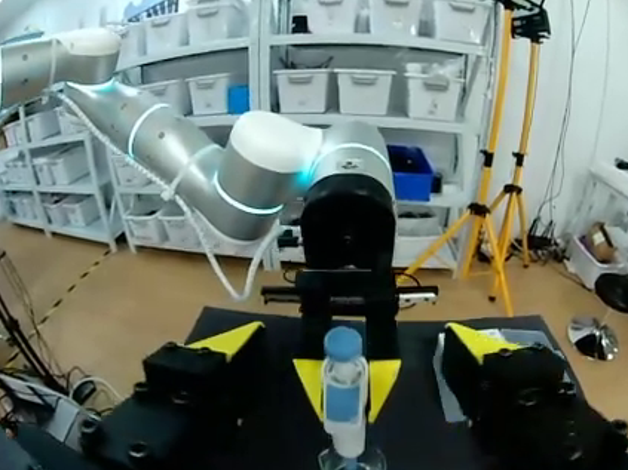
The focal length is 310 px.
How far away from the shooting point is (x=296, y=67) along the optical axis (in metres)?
1.73

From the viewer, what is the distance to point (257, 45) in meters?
1.36

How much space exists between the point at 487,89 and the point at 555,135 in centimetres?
103.9

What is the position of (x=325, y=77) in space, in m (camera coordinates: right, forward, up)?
(0.041, 1.411, 0.774)

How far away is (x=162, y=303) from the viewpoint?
1710 mm

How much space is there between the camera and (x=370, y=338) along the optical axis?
0.19m

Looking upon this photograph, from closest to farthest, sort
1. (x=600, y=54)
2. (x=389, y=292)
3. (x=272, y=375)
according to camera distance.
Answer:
(x=389, y=292)
(x=272, y=375)
(x=600, y=54)

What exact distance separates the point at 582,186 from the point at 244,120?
269.3 centimetres

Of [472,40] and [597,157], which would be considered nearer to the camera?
[472,40]

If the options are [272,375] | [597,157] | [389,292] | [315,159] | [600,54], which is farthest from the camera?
[597,157]

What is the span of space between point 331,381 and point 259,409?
0.33m

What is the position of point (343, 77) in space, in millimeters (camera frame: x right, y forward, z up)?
(127, 1374, 758)

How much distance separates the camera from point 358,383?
0.14 meters

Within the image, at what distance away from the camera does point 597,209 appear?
181.1cm

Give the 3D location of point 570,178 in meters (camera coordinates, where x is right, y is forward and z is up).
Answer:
(2.000, 1.823, 0.423)

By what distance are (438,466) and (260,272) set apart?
5.737 ft

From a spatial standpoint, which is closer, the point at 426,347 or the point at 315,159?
the point at 315,159

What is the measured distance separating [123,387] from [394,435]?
1.39 metres

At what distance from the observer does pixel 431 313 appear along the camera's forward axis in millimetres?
1617

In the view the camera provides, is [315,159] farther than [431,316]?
No

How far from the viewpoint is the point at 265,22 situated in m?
1.29

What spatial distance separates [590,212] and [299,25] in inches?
103.06

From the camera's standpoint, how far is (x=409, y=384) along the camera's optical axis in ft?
1.40
